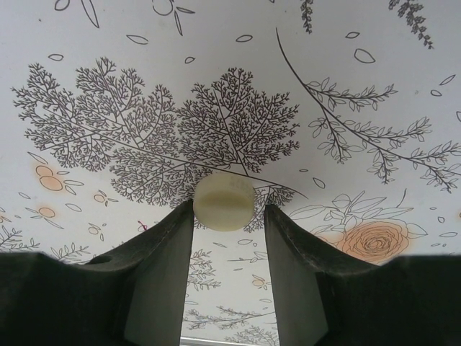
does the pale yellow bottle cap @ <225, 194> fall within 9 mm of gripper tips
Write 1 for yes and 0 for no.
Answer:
0
